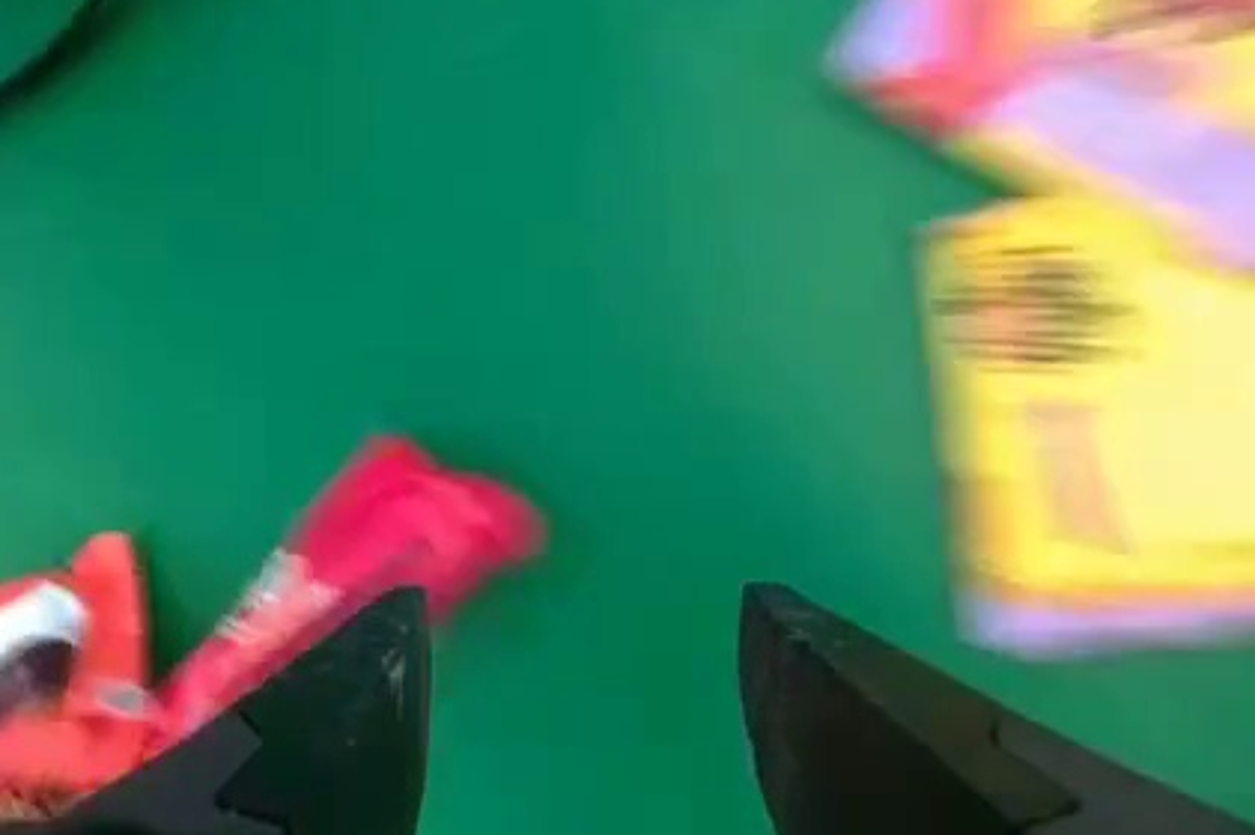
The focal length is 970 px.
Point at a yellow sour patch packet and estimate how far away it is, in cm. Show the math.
Pixel: (1199, 416)
Endpoints: (1191, 262), (1209, 634)
Apparent size = √((1209 − 1191)² + (634 − 262)²) = 372 px
Real size ≈ 6.2 cm
Depth = focal length × real size ÷ apparent size = 970 × 6.2 ÷ 372 = 16.2 cm
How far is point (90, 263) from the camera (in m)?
0.221
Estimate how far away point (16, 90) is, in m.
0.230
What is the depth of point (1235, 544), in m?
0.155
